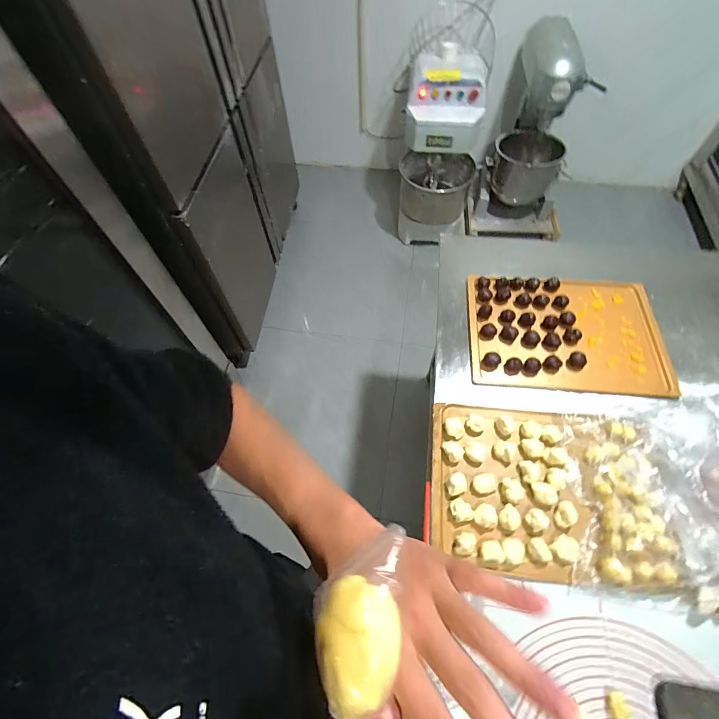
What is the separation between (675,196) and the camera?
2.036 m

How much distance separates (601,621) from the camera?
607mm

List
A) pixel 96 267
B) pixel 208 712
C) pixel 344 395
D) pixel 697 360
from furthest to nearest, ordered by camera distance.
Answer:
pixel 344 395 > pixel 96 267 > pixel 697 360 > pixel 208 712

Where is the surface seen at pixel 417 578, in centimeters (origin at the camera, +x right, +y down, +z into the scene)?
(3.7, 13.9, 23.5)

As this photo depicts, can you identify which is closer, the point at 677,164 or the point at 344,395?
the point at 344,395

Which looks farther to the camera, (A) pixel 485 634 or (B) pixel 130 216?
(B) pixel 130 216

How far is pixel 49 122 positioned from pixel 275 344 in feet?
3.465

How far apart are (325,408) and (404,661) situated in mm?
1440

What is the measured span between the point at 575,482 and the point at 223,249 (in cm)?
144.9

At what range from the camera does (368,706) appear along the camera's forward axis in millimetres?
175

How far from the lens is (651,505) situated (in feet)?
2.185

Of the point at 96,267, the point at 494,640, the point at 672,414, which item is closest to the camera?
the point at 494,640

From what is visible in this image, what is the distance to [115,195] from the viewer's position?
3.441 ft

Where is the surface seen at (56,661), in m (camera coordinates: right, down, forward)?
(-0.123, 0.123, 0.150)

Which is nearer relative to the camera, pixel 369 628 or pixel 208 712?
pixel 369 628

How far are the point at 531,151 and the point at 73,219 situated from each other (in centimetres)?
167.6

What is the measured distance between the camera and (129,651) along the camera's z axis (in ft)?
0.595

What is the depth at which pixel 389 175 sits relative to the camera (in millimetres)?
2020

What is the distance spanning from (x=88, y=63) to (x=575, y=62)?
4.798 feet

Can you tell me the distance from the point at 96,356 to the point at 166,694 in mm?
207

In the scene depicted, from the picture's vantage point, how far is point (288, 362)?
5.537 feet

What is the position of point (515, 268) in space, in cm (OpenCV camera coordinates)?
(39.9, -23.1, 94.3)

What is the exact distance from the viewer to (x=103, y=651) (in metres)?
0.169
